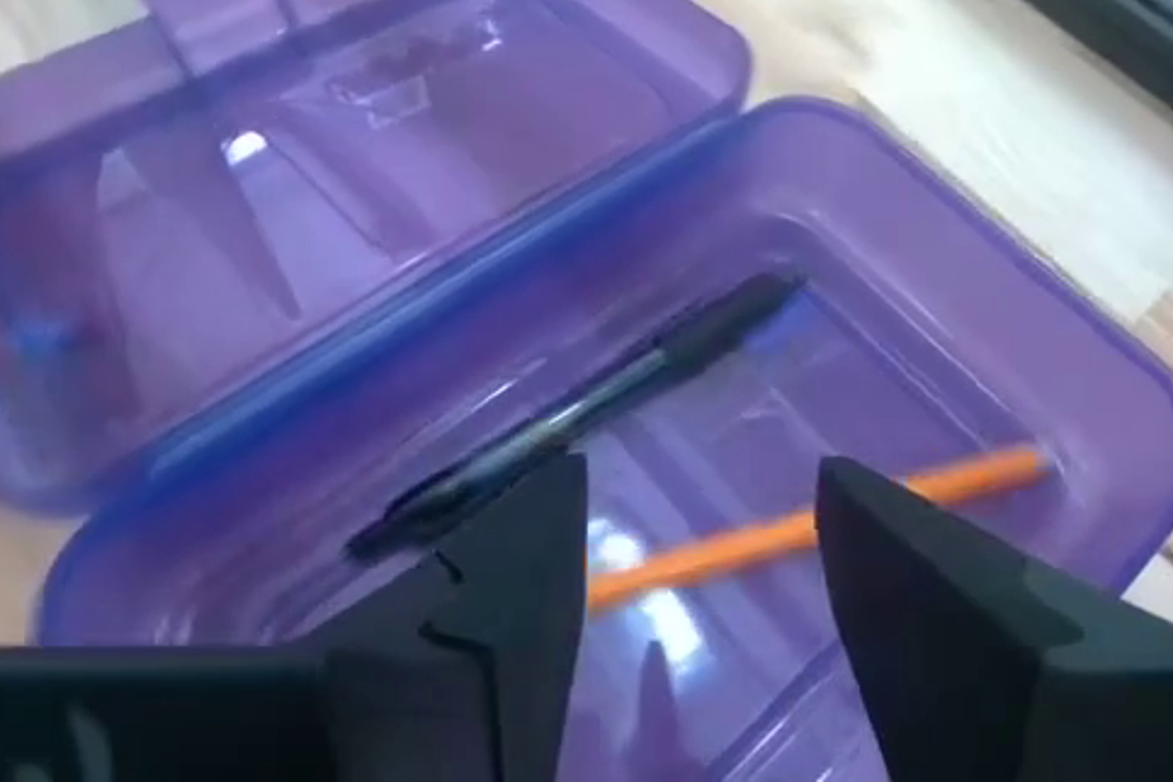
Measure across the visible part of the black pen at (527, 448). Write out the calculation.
Real size ~ 13.6 cm
Endpoints: (353, 560), (795, 277)
Apparent size = sqrt((795 - 353)**2 + (560 - 277)**2) = 525 px
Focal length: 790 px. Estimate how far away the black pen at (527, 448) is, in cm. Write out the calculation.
Distance = focal length * real size / apparent size = 790 * 13.6 / 525 = 20.5 cm
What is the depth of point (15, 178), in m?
0.216
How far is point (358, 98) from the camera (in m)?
0.246
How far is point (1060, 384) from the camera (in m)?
0.201
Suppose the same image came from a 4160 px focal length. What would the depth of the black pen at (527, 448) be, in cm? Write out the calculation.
Distance = focal length * real size / apparent size = 4160 * 13.6 / 525 = 107.8 cm
